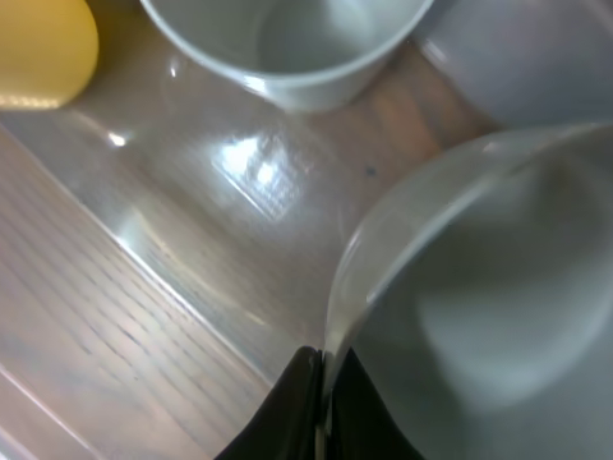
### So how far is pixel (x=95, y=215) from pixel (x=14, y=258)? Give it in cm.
Close to 4.7 centimetres.

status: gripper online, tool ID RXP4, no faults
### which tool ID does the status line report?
The reported tool ID is RXP4.

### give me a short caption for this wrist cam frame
Gripper at the rim of a container

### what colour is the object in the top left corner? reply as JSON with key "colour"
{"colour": "yellow"}

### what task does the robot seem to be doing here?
It seems to be gripping a pale container by its rim, to pick it up or set it down.

